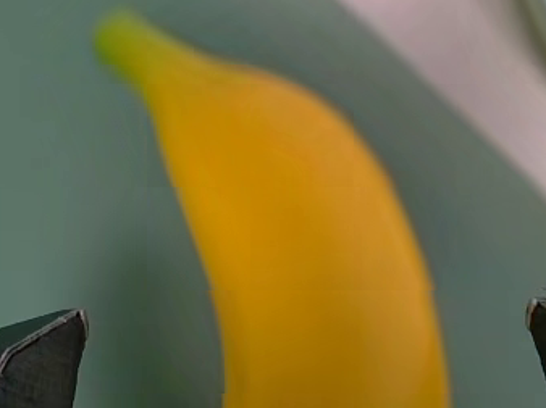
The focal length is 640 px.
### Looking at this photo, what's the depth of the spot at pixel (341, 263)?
9.6 cm

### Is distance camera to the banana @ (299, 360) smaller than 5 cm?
No

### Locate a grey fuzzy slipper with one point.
I don't see the grey fuzzy slipper anywhere in the frame.

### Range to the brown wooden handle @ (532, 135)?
This photo doesn't show any brown wooden handle.

